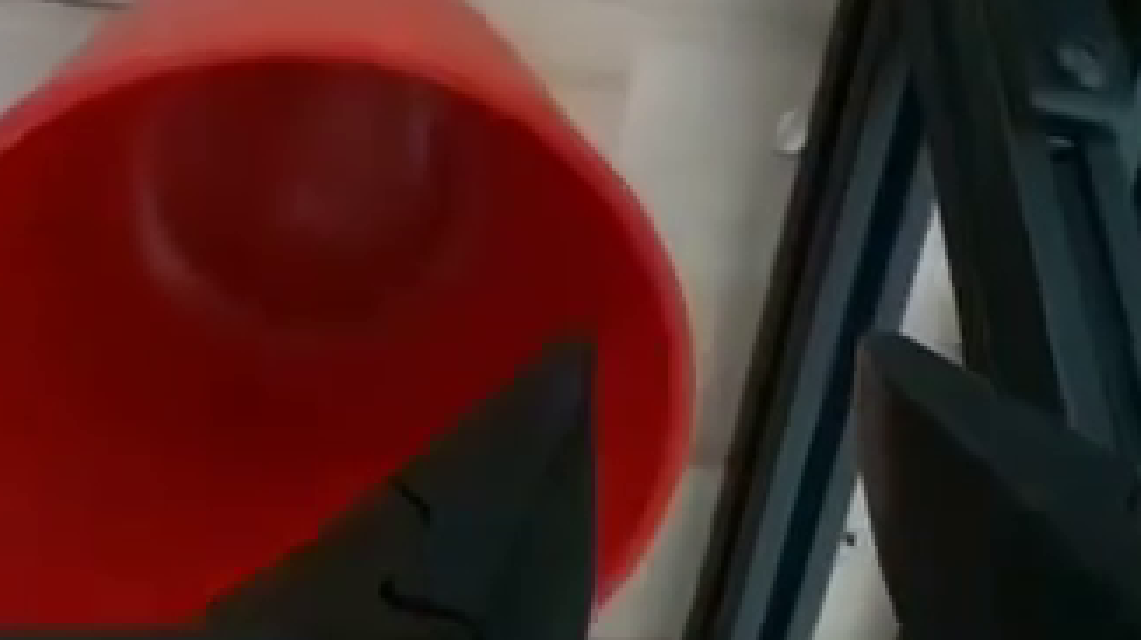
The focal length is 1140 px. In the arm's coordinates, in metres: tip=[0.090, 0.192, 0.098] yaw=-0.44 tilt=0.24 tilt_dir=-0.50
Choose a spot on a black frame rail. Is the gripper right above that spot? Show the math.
Black frame rail: at (1006, 159)
Going straight down, the gripper lands at: (704, 298)
Offset right in the image ~ 0.052 m
Offset up in the image ~ 0.002 m
Image right, in the arm's axes = (cos(yaw), sin(yaw)) = (cos(-0.44), sin(-0.44)) = (0.905, -0.426)
Image up, in the arm's axes = (-sin(yaw), cos(yaw)) = (0.426, 0.905)
Move = offset right * image right + offset up * image up = 0.052 * (0.905, -0.426) + 0.002 * (0.426, 0.905) = (0.048, -0.020) m
New position = tip + move = (0.090, 0.192) + (0.048, -0.020) = (0.138, 0.172) m
Distance to move = sqrt(0.048**2 + (-0.020)**2) = 0.052 m
Lined up (within 0.02 m)? 0.052 >= 0.02, so no
